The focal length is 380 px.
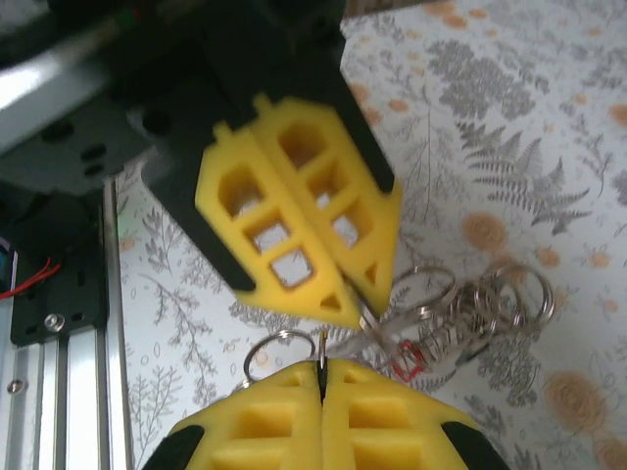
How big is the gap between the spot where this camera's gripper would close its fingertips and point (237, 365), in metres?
0.22

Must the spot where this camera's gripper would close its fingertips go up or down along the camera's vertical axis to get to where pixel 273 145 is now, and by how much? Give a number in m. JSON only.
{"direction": "up", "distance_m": 0.056}

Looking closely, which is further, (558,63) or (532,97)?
(558,63)

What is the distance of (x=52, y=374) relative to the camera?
0.29m

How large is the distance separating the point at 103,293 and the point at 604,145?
0.51 metres

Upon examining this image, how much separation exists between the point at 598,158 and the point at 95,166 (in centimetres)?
45.2

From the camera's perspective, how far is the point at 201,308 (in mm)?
314

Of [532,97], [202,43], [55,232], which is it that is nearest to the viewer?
[202,43]

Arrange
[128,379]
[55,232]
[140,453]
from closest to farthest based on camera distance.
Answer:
[140,453], [128,379], [55,232]

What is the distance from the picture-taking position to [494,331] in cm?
29.9

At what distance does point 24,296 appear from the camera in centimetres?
31.3

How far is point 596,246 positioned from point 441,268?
143mm

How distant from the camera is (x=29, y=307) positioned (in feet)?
1.01

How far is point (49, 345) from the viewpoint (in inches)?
11.84

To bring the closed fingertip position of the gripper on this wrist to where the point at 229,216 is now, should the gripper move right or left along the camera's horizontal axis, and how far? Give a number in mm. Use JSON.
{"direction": "left", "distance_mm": 22}

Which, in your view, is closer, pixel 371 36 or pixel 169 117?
pixel 169 117

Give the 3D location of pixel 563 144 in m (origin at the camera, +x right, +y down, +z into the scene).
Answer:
(0.259, -0.095, 0.396)

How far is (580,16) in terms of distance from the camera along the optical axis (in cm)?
51.3

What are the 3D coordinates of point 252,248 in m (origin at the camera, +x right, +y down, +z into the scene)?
(-0.015, 0.003, 0.092)

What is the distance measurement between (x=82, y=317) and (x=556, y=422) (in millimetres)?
364

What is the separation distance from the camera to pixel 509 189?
368 millimetres

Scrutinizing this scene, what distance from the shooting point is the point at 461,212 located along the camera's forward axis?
1.169 feet

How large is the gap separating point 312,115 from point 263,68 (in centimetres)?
1.5

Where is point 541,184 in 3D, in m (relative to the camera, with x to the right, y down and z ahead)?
(0.220, -0.049, 0.371)

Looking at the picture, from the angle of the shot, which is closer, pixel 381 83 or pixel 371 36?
pixel 381 83

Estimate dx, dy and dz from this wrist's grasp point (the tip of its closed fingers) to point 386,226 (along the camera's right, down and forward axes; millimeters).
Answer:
(17, -38, 6)

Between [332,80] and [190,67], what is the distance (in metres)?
0.03
